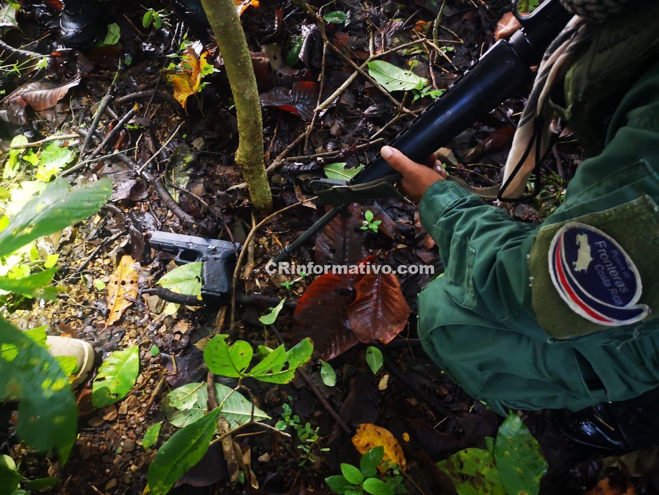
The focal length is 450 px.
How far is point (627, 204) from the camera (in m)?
0.39
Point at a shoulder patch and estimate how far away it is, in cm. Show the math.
Location: (595, 276)
Endpoints: (558, 231), (633, 322)
Span in pixels = √((633 - 558)² + (322 - 231)²) = 118 px
Actual span ≈ 10.5 cm
Distance from the camera = focal length · actual span / span in pixels = 450 · 10.5 / 118 = 40.0 cm
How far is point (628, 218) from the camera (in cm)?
38.7
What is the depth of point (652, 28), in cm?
40.6
